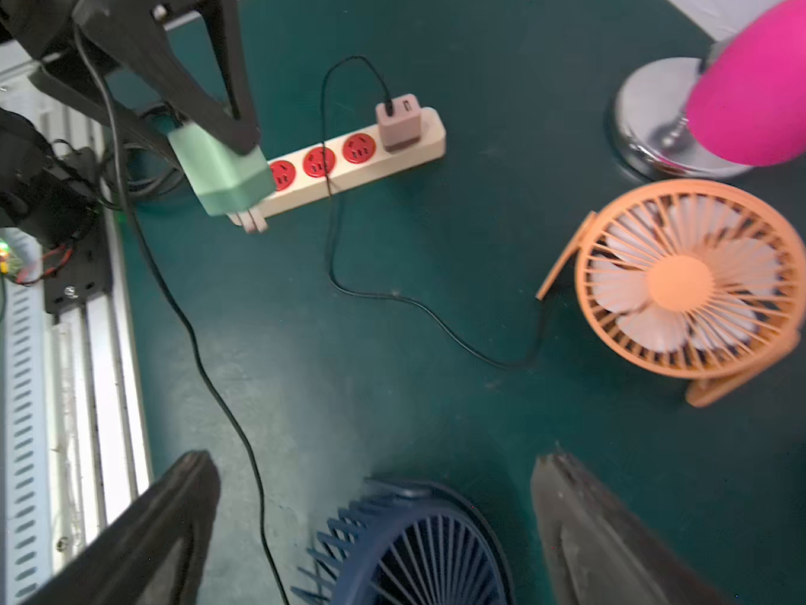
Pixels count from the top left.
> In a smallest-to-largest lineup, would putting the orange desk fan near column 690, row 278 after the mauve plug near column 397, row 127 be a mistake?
no
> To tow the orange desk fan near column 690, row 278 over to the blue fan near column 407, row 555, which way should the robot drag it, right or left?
left
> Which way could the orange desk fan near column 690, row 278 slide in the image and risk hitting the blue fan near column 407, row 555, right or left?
left
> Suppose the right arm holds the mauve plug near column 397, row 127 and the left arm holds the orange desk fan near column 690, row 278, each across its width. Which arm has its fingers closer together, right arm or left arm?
right arm
